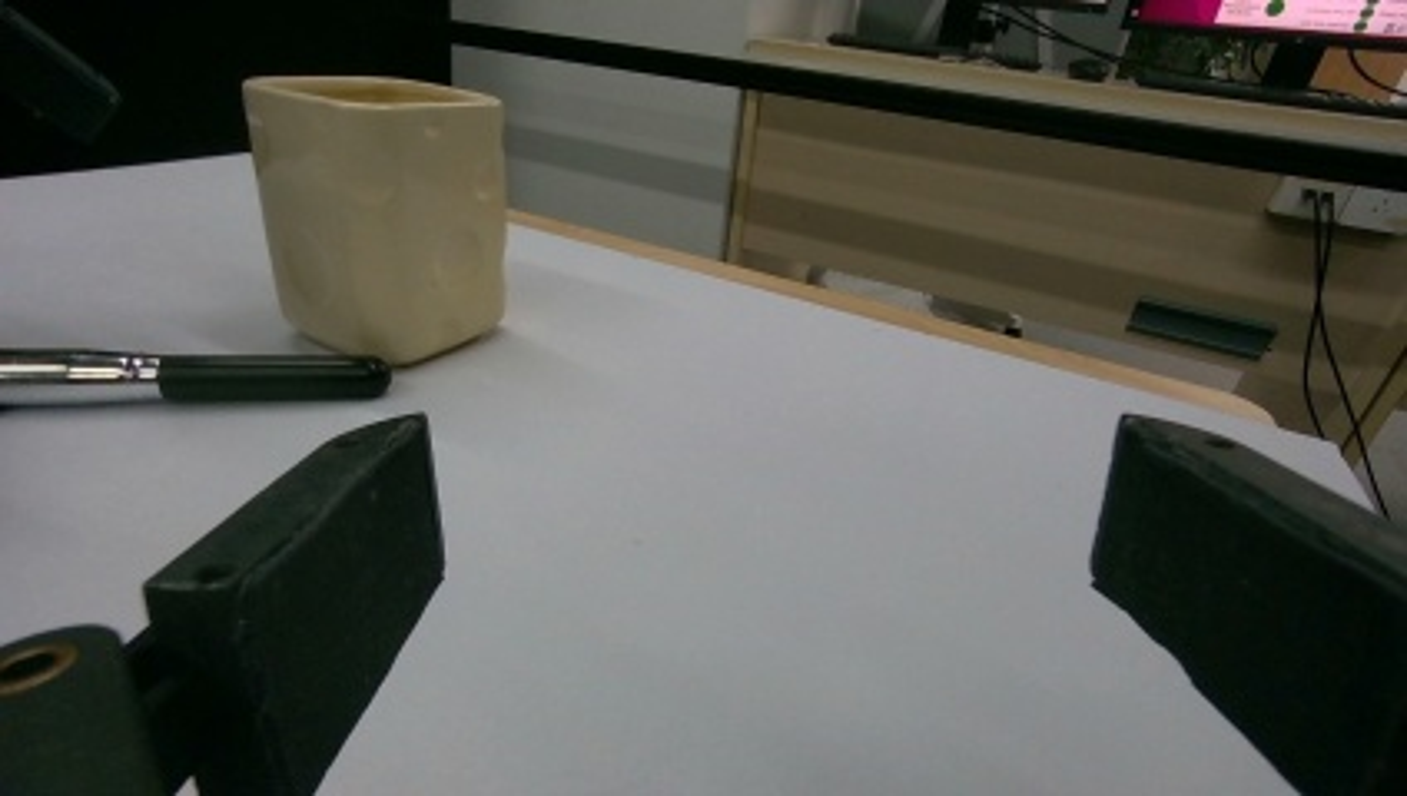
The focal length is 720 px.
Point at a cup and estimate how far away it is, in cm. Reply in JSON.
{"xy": [379, 147], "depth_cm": 26.6}
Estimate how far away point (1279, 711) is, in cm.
6.4
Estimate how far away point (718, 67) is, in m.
1.183
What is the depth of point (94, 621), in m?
0.180
